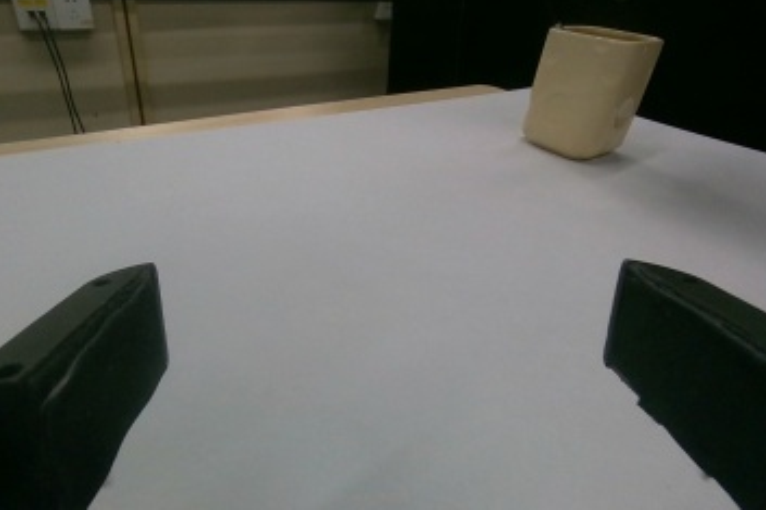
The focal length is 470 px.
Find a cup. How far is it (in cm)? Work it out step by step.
Position in the image: (591, 90)
Endpoints: (534, 74), (638, 105)
Size in pixels = sqrt((638 - 534)^2 + (105 - 74)^2) = 109 px
True size ≈ 10.1 cm
Depth = focal length * true size / size in pixels = 470 * 10.1 / 109 = 43.6 cm
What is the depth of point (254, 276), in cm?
26.8
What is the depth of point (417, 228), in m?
0.325
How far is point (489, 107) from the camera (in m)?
0.591
